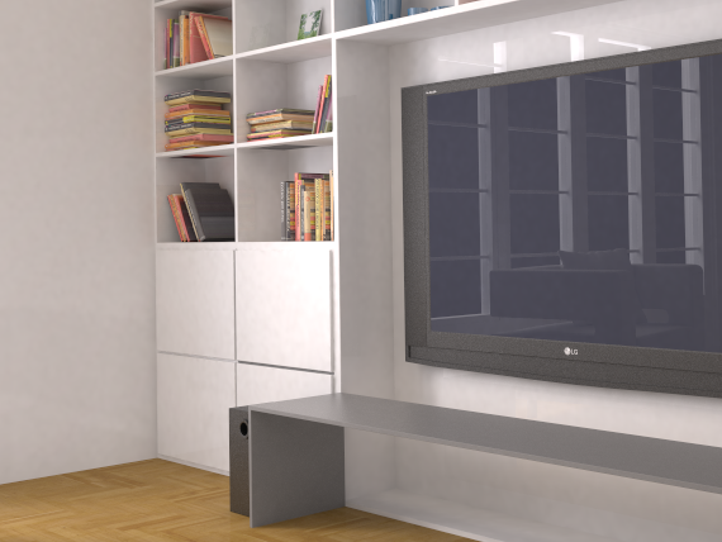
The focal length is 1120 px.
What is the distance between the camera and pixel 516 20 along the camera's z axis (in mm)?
3987

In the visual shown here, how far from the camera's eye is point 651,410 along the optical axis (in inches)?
143

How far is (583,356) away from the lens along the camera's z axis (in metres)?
3.74

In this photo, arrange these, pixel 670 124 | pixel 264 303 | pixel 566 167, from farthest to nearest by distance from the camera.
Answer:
1. pixel 264 303
2. pixel 566 167
3. pixel 670 124

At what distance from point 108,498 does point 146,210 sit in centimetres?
141

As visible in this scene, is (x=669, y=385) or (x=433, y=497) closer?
(x=669, y=385)

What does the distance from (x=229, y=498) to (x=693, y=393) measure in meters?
1.82

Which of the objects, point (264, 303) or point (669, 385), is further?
point (264, 303)

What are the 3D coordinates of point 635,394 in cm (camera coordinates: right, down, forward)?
(90, 40, 369)

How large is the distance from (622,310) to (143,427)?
2620mm

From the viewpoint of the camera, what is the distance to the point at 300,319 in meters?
4.53

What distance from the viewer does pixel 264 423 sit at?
4117mm

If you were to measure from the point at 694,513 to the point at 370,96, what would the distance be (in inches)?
78.3

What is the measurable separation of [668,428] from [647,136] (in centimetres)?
94

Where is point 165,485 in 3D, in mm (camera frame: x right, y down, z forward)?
(-821, 899, 4805)

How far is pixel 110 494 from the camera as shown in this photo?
15.3ft

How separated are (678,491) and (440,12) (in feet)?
5.89

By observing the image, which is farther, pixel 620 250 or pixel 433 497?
pixel 433 497

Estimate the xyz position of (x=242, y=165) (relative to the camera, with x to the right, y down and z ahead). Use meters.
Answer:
(-0.51, -0.46, 4.87)

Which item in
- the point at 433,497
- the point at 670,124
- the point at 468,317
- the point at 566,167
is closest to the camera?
the point at 670,124

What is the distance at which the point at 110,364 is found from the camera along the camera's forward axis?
5233mm

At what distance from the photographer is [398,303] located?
4.53 m

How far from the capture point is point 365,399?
13.7 ft
